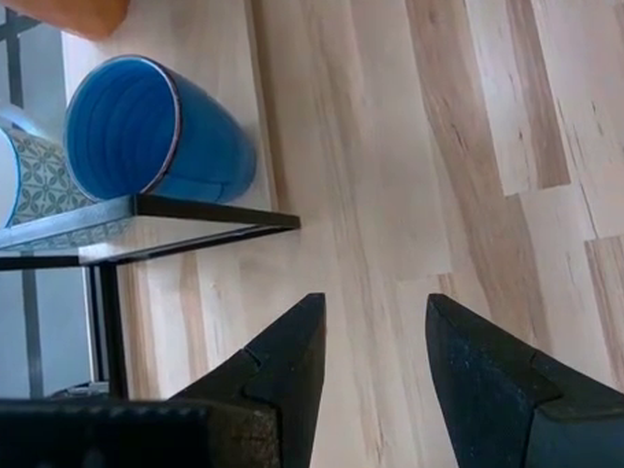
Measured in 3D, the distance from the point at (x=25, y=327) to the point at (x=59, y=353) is 202 millimeters.
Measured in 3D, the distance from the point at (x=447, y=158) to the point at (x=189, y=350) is 277 millimeters.
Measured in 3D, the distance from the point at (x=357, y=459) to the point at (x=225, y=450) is 340 millimeters.
